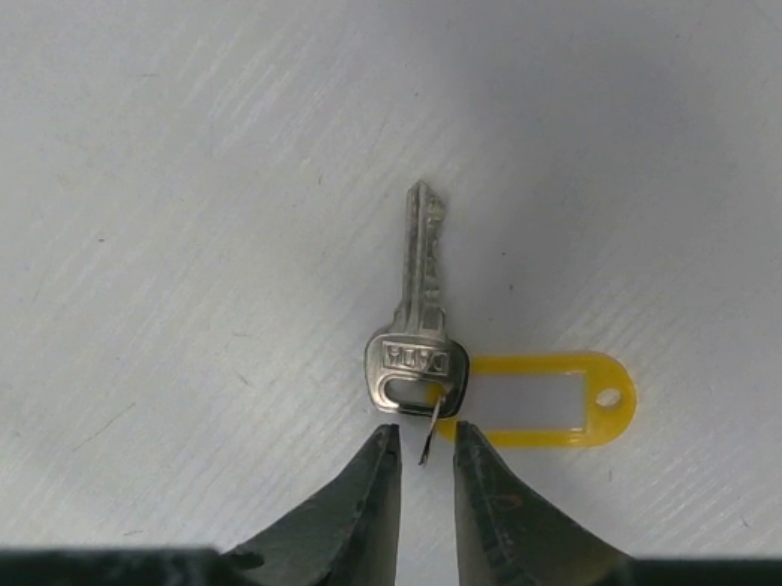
After img = np.fliplr(img), which side of the yellow tag at <545, 399> is the silver key at <417, 317> on, left or right? right
If a detector's box for the yellow tag at <545, 399> landed squarely on the silver key at <417, 317>, is the box displaced to the right or left of where it belongs? left
